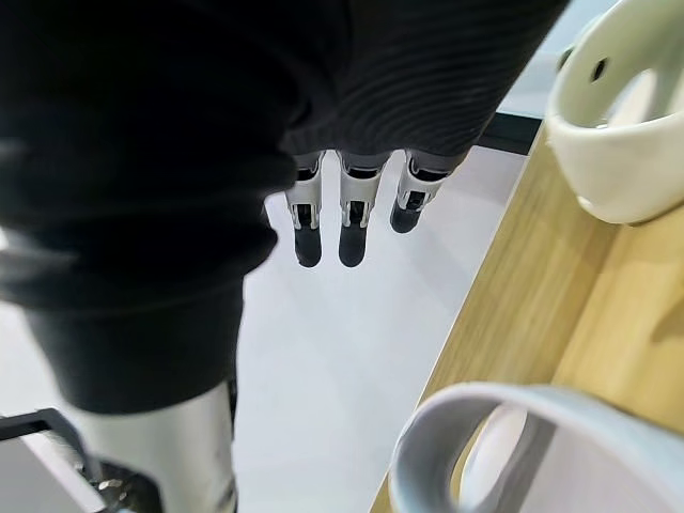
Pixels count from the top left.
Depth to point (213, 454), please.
2.5 inches
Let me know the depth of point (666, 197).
4.7 inches
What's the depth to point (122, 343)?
1.9 inches
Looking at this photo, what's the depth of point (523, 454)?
6.7 inches
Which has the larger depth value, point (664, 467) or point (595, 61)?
point (595, 61)
